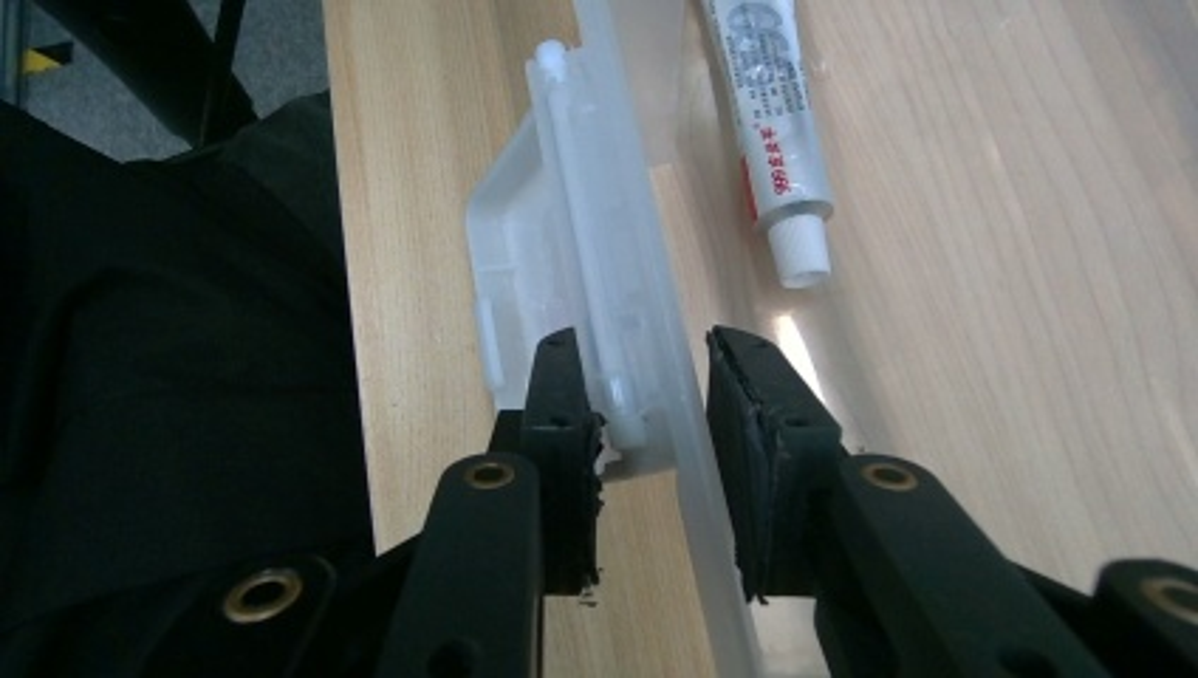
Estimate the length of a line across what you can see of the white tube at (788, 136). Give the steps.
True span ≈ 2.0 cm
Endpoints: (742, 146), (814, 132)
Span in the image = sqrt((814 - 742)^2 + (146 - 132)^2) = 73 px
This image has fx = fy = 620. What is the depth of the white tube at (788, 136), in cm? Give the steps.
Distance = focal length * true span / span in the image = 620 * 2.0 / 73 = 17.0 cm
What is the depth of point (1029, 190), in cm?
18.1
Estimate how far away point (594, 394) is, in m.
0.08
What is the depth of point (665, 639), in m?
0.16
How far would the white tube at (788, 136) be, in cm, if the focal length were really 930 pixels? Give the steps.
Distance = focal length * true span / span in the image = 930 * 2.0 / 73 = 25.5 cm
